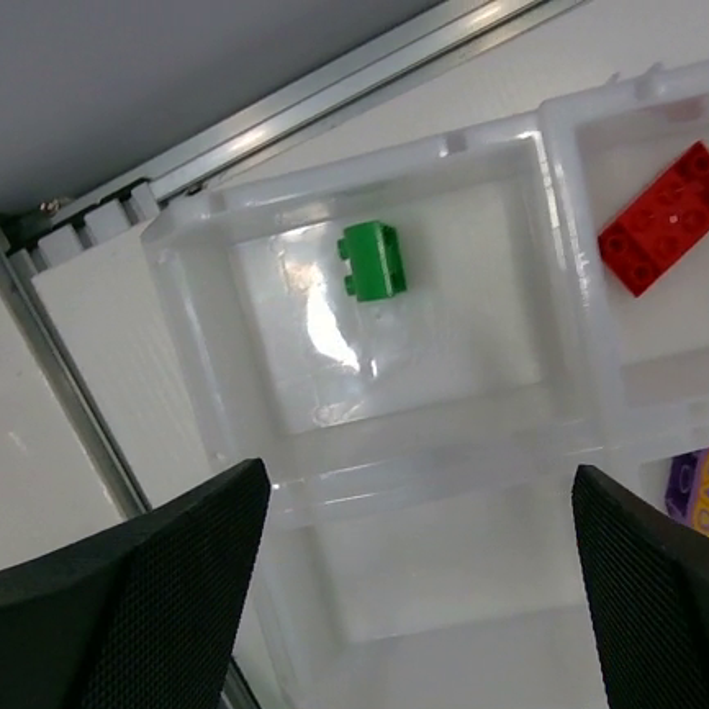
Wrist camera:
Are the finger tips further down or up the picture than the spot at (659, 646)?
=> In the picture, the finger tips appear further up.
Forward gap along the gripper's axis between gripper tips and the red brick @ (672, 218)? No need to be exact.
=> Still 15 cm.
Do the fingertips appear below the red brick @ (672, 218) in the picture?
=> Yes.
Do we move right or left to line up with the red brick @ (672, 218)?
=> Right, that's it.
